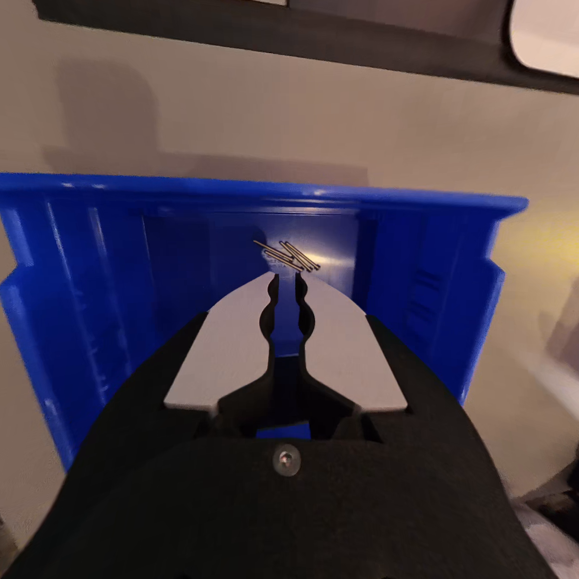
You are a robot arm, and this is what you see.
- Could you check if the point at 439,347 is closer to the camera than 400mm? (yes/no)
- Yes.
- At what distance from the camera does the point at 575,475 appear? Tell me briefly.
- It's 424mm away.
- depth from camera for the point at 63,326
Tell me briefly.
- I'd say 104mm.
